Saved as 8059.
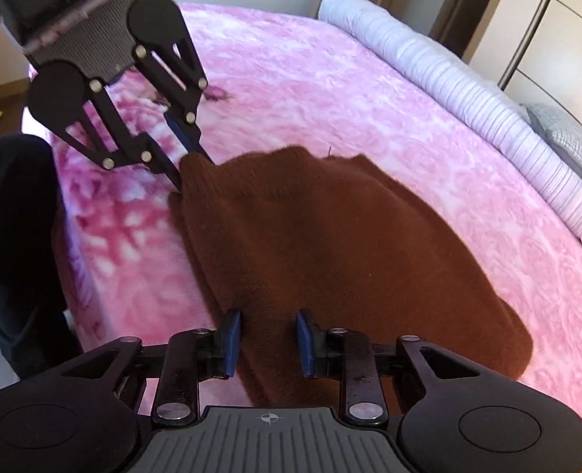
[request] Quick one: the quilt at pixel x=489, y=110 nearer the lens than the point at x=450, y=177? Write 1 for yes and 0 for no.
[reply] 0
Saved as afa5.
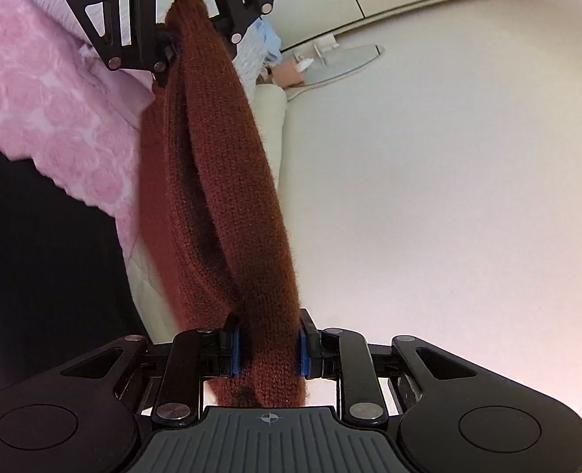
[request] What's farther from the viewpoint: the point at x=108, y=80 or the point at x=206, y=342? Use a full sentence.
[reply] Of the point at x=108, y=80 and the point at x=206, y=342, the camera is farther from the point at x=108, y=80.
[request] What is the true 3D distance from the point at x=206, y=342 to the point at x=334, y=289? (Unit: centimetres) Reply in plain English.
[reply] Straight-line distance, the point at x=206, y=342 to the point at x=334, y=289: 74.2 centimeters.
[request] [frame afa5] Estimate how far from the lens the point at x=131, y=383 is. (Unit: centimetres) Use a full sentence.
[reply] The camera sees the point at x=131, y=383 at a depth of 6.7 centimeters.
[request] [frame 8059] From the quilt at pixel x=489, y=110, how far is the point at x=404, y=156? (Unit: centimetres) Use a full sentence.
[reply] The straight-line distance between the quilt at pixel x=489, y=110 and the point at x=404, y=156 is 41.2 centimeters.
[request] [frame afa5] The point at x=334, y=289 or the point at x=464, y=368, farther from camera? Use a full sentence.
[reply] Of the point at x=334, y=289 and the point at x=464, y=368, the one sitting further away is the point at x=334, y=289.
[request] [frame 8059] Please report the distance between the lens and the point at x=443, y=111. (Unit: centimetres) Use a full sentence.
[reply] The depth of the point at x=443, y=111 is 71.0 centimeters.
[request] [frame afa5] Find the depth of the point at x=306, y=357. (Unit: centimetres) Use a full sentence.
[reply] Measured from the camera, the point at x=306, y=357 is 9.8 centimeters away.
